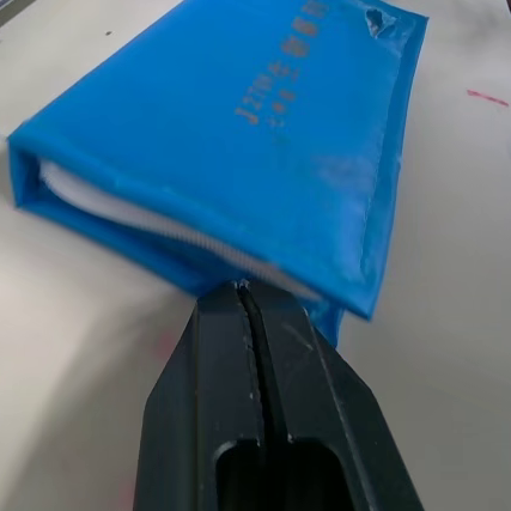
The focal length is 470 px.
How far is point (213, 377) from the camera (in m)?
0.063
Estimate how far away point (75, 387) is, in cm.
8.9
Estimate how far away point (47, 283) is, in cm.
10.1
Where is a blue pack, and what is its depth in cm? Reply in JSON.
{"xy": [227, 150], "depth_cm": 10.5}
